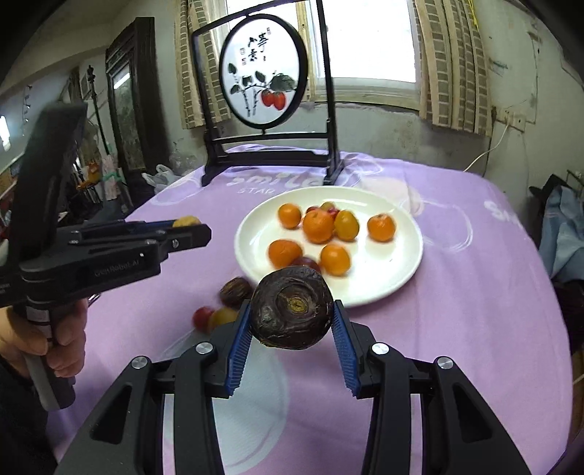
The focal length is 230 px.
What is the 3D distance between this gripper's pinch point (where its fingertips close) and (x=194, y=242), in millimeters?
93

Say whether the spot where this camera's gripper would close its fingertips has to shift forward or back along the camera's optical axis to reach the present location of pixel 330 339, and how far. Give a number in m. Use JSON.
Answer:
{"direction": "forward", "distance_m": 0.084}

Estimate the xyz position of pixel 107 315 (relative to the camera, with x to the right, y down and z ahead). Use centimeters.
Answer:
(-29.0, 10.4, 24.7)

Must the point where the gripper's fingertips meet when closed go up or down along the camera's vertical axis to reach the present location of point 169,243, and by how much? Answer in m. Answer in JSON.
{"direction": "up", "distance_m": 0.040}

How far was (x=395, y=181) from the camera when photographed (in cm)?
42.7

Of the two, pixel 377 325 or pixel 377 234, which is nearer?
pixel 377 325

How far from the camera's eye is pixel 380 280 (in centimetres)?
25.4

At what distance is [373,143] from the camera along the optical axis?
967mm

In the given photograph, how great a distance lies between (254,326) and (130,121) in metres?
1.82

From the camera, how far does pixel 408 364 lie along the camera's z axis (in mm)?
70

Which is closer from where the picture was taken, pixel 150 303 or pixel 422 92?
pixel 150 303

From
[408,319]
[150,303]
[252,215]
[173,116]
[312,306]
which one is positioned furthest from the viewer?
[173,116]

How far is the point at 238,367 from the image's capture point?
7.8cm

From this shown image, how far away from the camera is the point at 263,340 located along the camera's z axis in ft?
0.34

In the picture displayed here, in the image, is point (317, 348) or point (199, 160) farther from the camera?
point (199, 160)

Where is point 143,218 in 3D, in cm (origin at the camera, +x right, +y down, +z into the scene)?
(-36.0, -7.3, 45.0)

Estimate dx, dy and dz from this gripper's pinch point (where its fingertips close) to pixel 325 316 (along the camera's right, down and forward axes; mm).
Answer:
(15, -3, -23)

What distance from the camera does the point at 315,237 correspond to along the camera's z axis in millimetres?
306

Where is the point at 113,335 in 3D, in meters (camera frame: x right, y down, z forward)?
(-0.253, 0.121, 0.221)

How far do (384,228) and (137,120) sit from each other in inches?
66.47

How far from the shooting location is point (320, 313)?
0.11 metres

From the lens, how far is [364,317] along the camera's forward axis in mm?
227

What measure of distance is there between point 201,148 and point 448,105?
4.700 feet

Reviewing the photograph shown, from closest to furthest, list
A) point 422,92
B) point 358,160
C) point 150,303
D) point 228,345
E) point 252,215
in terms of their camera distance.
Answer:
point 228,345 → point 150,303 → point 252,215 → point 358,160 → point 422,92

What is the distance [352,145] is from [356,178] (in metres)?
0.67

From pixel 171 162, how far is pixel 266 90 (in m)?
1.37

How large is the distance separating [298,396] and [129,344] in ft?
0.72
